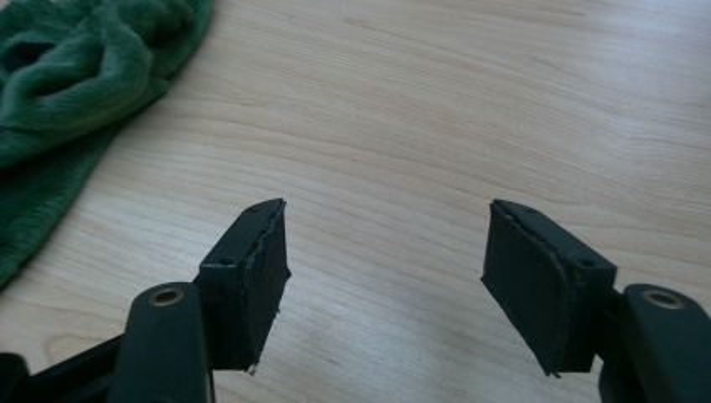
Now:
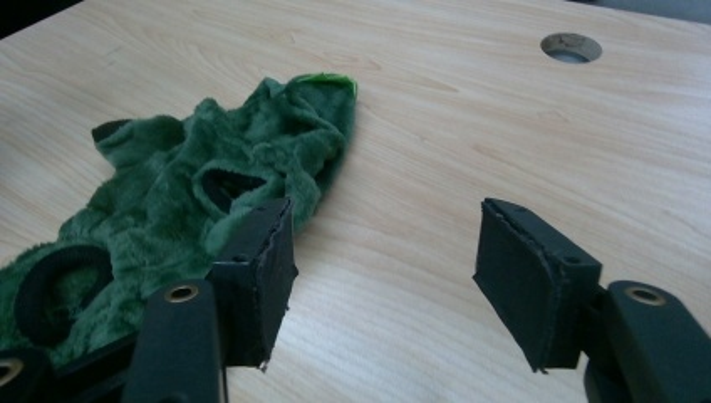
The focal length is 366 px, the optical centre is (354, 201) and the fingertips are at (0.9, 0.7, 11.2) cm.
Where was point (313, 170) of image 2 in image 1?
[139, 27]
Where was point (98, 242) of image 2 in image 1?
out of view
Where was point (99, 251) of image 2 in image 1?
out of view
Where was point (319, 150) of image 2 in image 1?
[147, 7]
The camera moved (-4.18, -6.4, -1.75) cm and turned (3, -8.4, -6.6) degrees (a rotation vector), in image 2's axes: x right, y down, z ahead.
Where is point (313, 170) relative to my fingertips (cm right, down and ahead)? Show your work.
Same point in image 1: (139, 27)
Lens distortion: small
With the camera's turn undone = (139, 27) rotated by (-3, 8.4, 6.6) degrees = (228, 42)
Parallax in y = 42 − 170 = -128 px
Pixels from centre = 42 − 201 = -159 px
Depth = (focal length × move down − pixels from centre × move ahead) ÷ parallax = (366 × (-6.4) − (-159) × (-1.75)) ÷ (-128) = (-2342.4 − 278.25) ÷ (-128) = -2620.65 ÷ (-128) = 20.5 cm
Right of the camera = (x − centre x) × depth ÷ focal length = (313 − 354) × 20.5 ÷ 366 = -2.3 cm
Down from the camera = (y − centre y) × depth ÷ focal length = (170 − 201) × 20.5 ÷ 366 = -1.7 cm
Offset = (right, down, depth) − fingertips = (-2.3, -1.7, 20.5) − (0.9, 0.7, 11.2) = (-3.2, -2.4, 9.3) cm
Between the fingers? no
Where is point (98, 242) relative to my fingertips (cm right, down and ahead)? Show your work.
Same point in image 1: out of view, so can't triangulate
Depth ≈ 19.9 cm
Right of the camera ≈ -14.1 cm
Down from the camera ≈ 2.3 cm
Offset = (right, down, depth) − fingertips = (-14.1, 2.3, 19.9) − (0.9, 0.7, 11.2) = (-15.0, 1.6, 8.7) cm
Between the fingers? no
